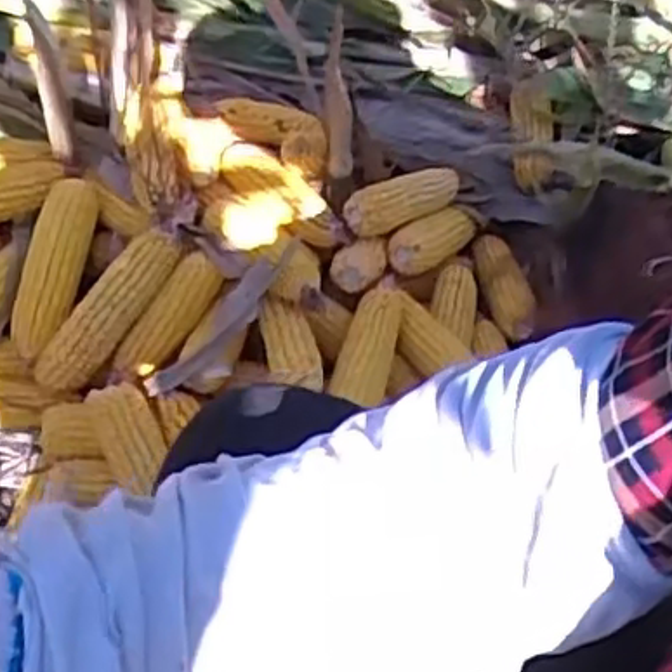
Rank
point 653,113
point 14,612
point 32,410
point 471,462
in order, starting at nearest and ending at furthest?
point 14,612 < point 471,462 < point 32,410 < point 653,113

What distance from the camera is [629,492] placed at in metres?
0.341

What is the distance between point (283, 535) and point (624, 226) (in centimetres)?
77.4

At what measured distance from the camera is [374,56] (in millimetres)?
1286

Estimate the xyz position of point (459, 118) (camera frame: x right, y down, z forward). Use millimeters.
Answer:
(153, -267, 1240)

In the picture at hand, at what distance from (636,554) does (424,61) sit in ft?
3.457

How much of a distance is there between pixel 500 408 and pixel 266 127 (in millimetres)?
861

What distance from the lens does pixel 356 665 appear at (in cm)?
38.0

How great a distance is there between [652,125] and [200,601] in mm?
1065

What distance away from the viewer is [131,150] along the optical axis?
1031 mm

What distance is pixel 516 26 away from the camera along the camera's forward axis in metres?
1.254

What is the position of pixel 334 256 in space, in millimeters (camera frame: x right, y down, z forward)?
(-1, -82, 1033)

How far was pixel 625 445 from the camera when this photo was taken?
0.338m

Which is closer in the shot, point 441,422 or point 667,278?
point 441,422

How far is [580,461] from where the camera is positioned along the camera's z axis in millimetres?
354

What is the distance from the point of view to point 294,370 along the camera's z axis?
91.4 cm

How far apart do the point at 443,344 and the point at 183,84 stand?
483mm

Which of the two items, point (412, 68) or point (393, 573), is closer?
point (393, 573)

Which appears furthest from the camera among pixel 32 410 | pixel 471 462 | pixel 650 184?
pixel 650 184

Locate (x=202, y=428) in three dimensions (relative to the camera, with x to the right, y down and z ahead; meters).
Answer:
(-0.060, 0.042, 0.458)

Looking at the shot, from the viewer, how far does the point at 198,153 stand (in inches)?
42.62

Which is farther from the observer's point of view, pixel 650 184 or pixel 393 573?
pixel 650 184

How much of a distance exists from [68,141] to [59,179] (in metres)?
0.049
